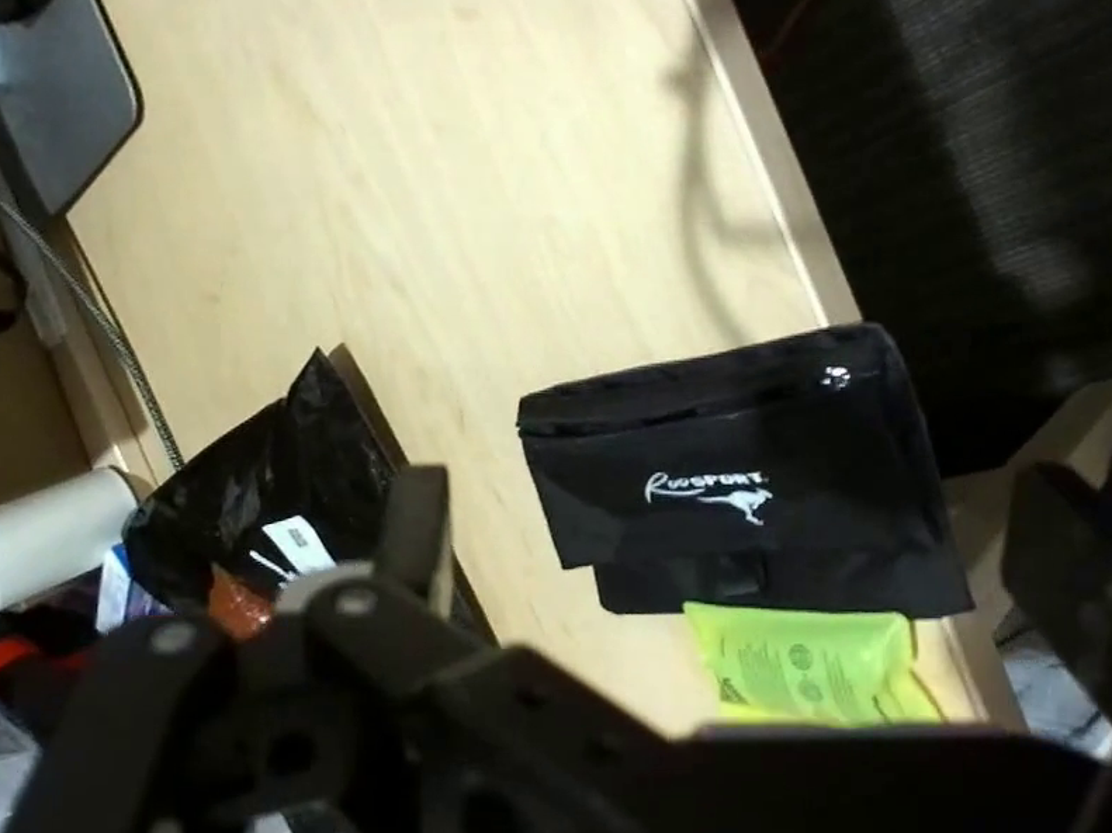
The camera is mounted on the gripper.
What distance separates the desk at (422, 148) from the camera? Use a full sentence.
The desk is at a depth of 46.1 cm.
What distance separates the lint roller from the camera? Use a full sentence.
The lint roller is at a depth of 69.1 cm.
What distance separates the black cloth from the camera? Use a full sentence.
The black cloth is at a depth of 35.6 cm.
